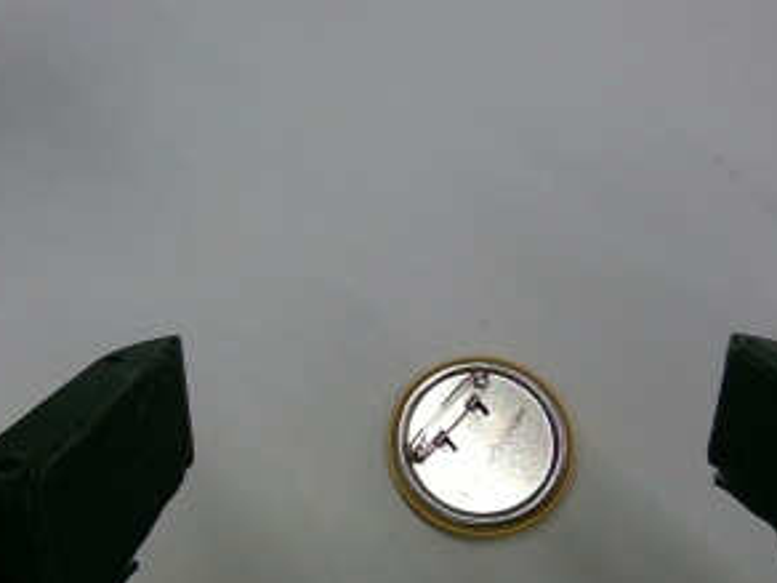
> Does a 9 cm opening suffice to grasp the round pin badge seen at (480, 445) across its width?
Yes.
